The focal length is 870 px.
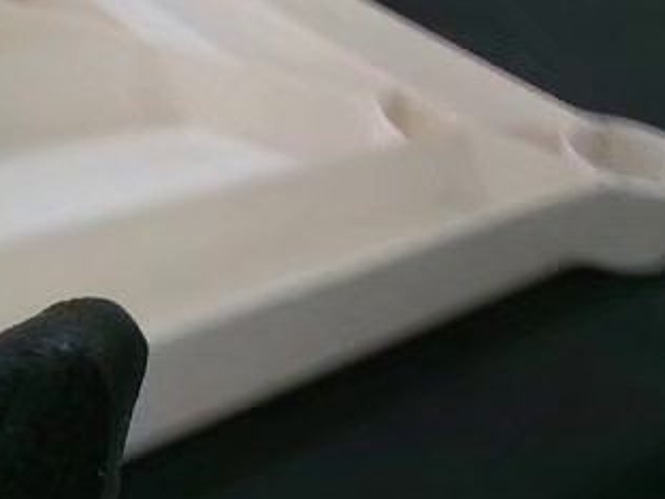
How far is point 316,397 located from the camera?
0.831 feet

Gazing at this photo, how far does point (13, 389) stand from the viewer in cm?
7.6

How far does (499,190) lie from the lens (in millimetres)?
318

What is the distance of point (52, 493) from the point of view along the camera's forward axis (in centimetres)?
7.4

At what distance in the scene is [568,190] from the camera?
0.969 feet

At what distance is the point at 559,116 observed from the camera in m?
0.346

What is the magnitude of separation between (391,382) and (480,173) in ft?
0.317

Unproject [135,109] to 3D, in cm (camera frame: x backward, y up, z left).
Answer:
(-36.4, 5.7, 8.1)

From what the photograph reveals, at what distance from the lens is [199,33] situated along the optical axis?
0.443 meters

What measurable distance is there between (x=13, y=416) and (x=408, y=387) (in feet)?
0.642

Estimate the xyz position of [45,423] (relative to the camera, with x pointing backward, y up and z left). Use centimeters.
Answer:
(-7.6, -1.5, 2.4)

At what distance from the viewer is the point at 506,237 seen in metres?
0.281

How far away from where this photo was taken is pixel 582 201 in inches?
11.78

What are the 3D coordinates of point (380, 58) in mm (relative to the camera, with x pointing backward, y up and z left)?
(-404, 88, -22)
